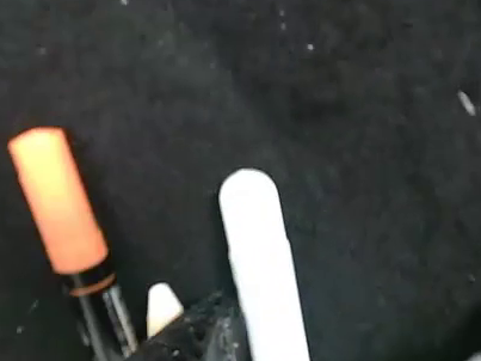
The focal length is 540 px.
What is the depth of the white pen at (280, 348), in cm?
11.4
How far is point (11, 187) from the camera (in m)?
0.111
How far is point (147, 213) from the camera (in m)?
0.113
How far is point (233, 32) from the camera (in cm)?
9.9
